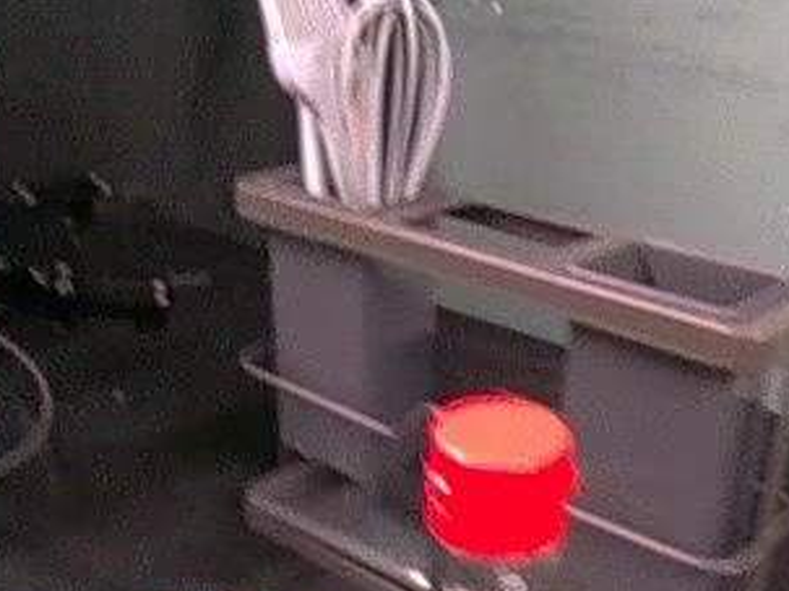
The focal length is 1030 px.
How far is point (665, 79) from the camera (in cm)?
90.4
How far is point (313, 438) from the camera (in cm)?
44.2
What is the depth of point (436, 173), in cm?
108.2
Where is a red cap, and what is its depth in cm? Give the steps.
Position in the image: (498, 451)
Edges: (501, 397), (501, 558)
Span in the image = 558 - 397 = 161 px
Actual span ≈ 3.4 cm
Distance from the camera = focal length × actual span / span in the image = 1030 × 3.4 / 161 = 21.8 cm
